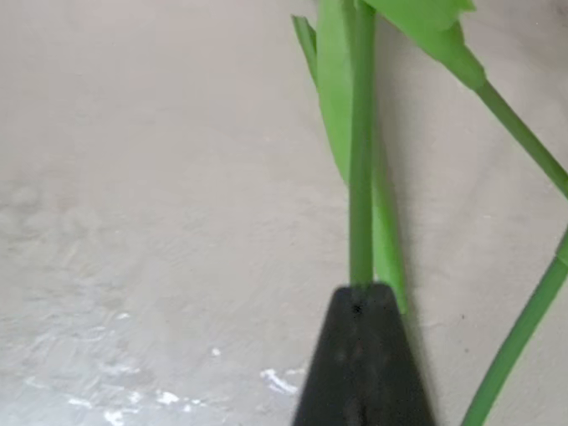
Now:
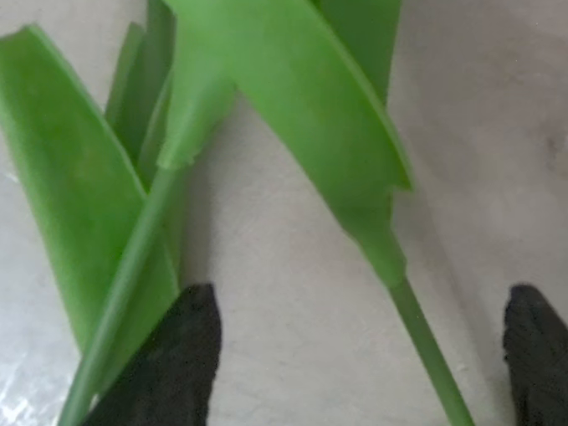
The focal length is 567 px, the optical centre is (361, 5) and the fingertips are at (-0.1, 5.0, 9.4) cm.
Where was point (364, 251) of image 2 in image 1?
[452, 69]
